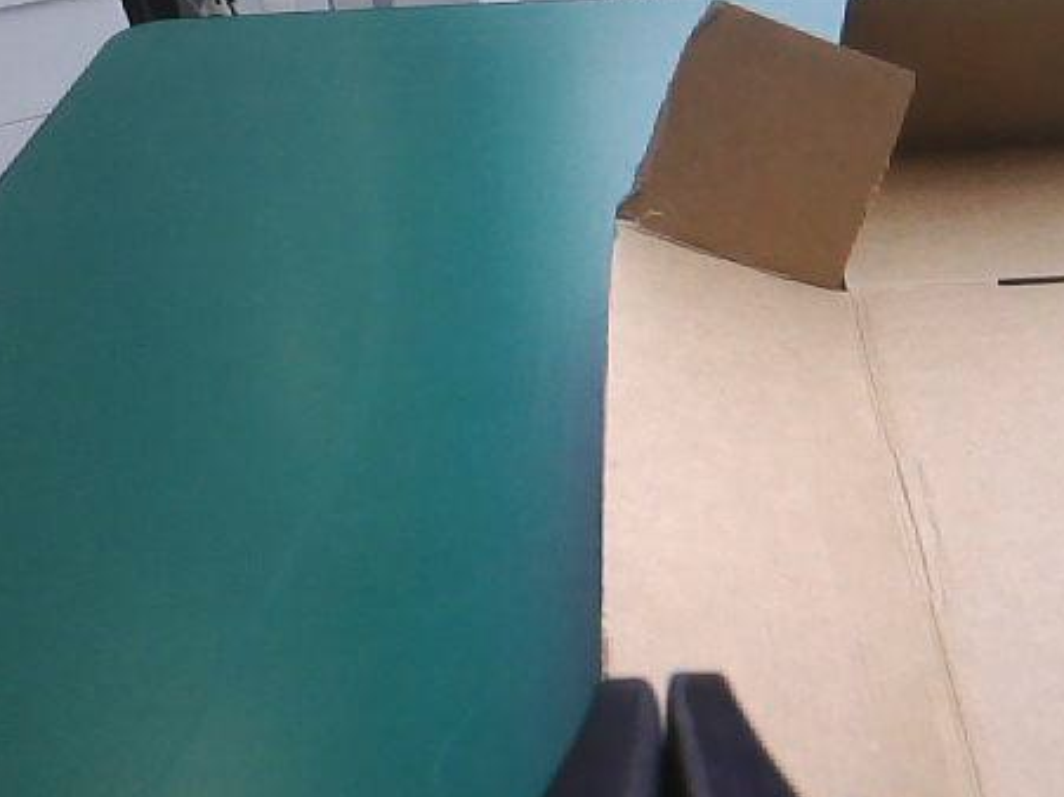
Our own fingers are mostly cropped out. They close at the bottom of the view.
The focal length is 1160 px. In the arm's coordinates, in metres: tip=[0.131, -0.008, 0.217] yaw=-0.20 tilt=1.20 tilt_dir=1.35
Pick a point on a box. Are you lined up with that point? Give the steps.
Box: pixel (1008, 456)
Going straight down, the gripper lands: below the image
Offset right in the image: about 0.127 m
Offset up in the image: about 0.216 m
Image right, in the arm's axes = (cos(yaw), sin(yaw)) = (cos(-0.20), sin(-0.20)) = (0.980, -0.199)
Image up, in the arm's axes = (-sin(yaw), cos(yaw)) = (0.199, 0.980)
Move = offset right * image right + offset up * image up = 0.127 * (0.980, -0.199) + 0.216 * (0.199, 0.980) = (0.167, 0.186) m
Target = tip + move = (0.131, -0.008) + (0.167, 0.186) = (0.298, 0.178) m
Length of the move = sqrt(0.167^2 + 0.186^2) = 0.250 m
Lined up (within 0.02 m)? 0.250 >= 0.02, so no
